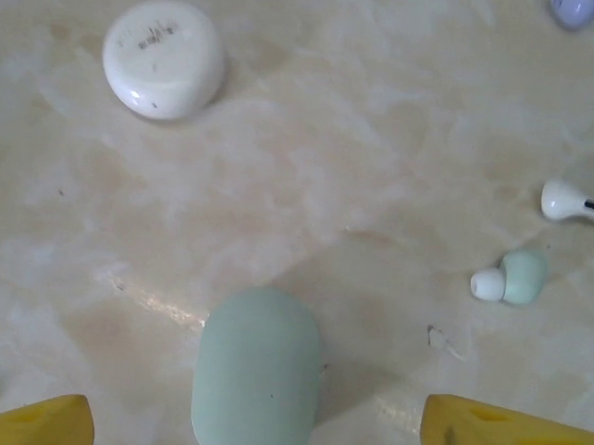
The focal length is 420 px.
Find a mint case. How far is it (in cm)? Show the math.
Position in the image: (257, 379)
Edges: (194, 372), (319, 390)
Size in the image = √((319 − 194)² + (390 − 372)²) = 126 px
Physical size ≈ 4.7 cm
Distance from the camera = focal length × physical size ÷ size in the image = 420 × 4.7 ÷ 126 = 15.7 cm
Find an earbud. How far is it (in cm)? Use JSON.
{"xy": [514, 279], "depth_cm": 15.3}
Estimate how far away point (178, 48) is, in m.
0.160
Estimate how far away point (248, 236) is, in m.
0.167
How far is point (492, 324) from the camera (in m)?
0.159
